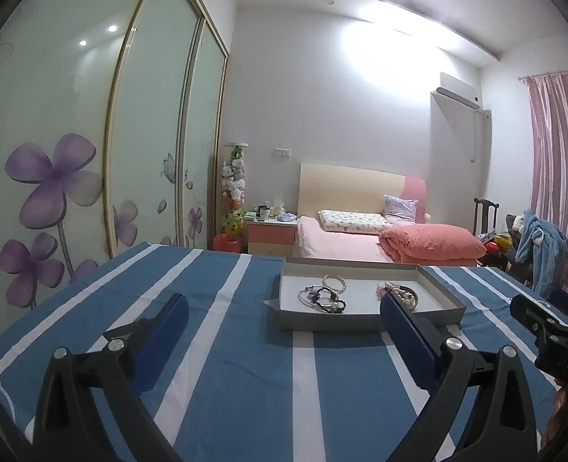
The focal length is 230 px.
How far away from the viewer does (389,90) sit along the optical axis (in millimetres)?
2095

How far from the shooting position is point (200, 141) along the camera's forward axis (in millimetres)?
1805

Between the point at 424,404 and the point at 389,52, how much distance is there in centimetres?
313.6

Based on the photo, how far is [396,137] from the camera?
223.3cm

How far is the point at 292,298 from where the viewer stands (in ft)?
1.273

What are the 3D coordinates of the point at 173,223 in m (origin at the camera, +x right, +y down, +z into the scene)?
(-0.778, -0.051, 1.517)

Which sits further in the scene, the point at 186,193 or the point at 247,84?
the point at 247,84

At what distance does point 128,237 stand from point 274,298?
964 mm

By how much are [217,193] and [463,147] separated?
310.3 centimetres

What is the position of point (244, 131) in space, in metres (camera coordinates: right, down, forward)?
(-0.404, -1.021, 2.236)

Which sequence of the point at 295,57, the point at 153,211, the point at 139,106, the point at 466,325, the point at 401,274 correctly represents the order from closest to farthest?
the point at 466,325
the point at 401,274
the point at 139,106
the point at 153,211
the point at 295,57

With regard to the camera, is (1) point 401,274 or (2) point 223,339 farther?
(1) point 401,274

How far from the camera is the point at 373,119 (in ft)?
7.184

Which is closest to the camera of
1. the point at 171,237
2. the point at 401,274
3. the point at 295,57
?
the point at 401,274

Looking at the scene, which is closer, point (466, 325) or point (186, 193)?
point (466, 325)

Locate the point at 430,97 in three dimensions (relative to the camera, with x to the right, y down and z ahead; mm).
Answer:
(1792, -1629, 2086)

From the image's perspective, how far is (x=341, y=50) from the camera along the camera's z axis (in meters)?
1.988

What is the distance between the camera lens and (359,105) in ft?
7.074

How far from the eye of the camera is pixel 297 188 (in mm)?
2376

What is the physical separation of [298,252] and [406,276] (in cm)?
133.4

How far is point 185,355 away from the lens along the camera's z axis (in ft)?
0.762

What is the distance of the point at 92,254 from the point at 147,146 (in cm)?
67.2

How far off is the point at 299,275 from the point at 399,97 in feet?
8.652
